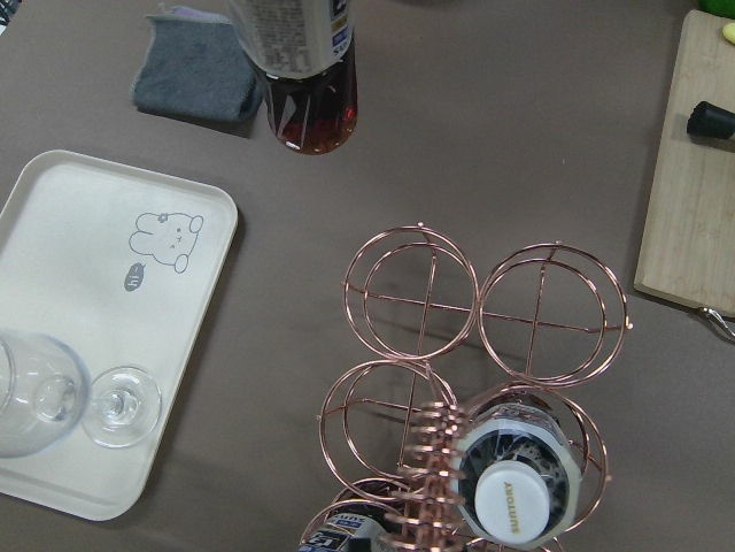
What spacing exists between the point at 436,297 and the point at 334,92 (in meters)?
0.233

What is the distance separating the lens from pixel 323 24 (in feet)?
0.857

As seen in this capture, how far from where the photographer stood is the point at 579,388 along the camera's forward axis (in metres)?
0.470

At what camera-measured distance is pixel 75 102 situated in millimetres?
558

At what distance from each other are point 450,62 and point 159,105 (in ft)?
1.006

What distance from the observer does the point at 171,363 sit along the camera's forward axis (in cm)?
47.6

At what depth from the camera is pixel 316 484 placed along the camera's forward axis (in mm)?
448

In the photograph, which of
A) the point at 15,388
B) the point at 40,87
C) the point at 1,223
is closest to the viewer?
the point at 15,388

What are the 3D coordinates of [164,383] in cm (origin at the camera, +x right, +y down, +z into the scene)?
(-17.9, 9.2, 47.0)

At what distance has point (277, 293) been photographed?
49.6cm

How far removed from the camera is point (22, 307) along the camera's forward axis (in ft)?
1.614

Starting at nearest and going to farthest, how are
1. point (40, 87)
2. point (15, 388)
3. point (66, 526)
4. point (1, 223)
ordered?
1. point (15, 388)
2. point (66, 526)
3. point (1, 223)
4. point (40, 87)

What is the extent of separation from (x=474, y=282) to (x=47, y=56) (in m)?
0.514

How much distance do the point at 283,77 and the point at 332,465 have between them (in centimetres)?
31.0

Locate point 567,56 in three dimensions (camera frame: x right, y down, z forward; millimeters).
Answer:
(214, -237, 570)

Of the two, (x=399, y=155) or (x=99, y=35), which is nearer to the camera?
(x=399, y=155)

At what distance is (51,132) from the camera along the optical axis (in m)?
0.547

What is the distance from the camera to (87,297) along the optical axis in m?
0.495

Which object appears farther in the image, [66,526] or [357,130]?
[357,130]

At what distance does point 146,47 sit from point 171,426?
0.400 meters

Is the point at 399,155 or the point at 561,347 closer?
the point at 561,347

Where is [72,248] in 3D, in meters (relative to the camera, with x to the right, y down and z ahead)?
(-0.281, -0.029, 0.508)

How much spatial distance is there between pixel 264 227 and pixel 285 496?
24.3cm
